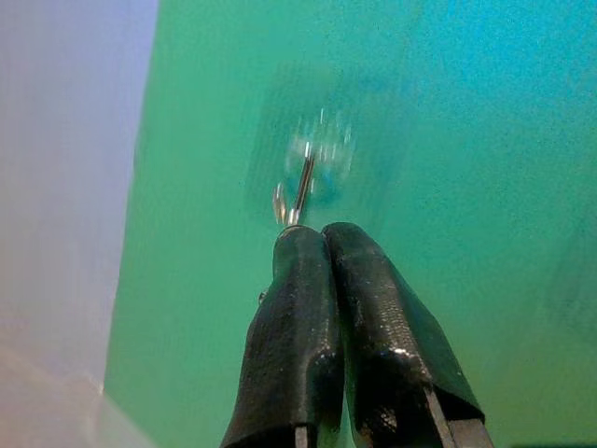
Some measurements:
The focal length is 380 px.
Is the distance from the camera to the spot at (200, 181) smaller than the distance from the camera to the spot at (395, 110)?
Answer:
No.
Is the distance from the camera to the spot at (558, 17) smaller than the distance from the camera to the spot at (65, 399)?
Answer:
Yes.
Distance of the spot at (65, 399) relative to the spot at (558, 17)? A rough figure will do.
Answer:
33 cm.
